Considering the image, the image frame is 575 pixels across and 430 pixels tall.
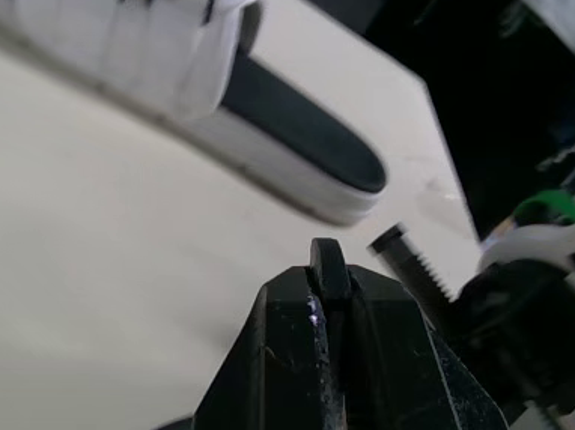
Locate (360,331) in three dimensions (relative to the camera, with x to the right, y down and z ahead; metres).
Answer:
(0.009, 0.015, 0.076)

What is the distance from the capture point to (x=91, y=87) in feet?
0.97

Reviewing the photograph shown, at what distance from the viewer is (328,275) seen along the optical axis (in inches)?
3.53

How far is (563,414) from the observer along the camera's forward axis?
0.18 metres

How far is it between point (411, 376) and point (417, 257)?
0.15 metres

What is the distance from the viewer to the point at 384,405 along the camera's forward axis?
0.06 meters

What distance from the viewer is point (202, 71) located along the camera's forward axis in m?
0.29

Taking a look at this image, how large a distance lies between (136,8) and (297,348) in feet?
0.80

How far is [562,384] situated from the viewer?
0.580 ft

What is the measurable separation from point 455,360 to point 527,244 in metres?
0.14

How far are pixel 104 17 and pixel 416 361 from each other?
0.25m

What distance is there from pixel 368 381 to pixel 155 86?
0.812 ft

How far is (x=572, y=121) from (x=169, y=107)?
0.71 meters

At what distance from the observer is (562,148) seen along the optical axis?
0.85 m

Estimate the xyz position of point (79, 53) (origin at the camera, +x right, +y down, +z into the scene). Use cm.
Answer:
(-9.9, -7.7, 28.0)

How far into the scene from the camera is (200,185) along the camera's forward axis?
295mm

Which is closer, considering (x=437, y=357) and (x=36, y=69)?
(x=437, y=357)

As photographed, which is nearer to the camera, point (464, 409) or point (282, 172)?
point (464, 409)

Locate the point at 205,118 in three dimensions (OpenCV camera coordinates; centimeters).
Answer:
(-4.2, -4.9, 30.4)

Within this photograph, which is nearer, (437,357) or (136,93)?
(437,357)

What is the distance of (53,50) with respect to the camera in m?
0.28
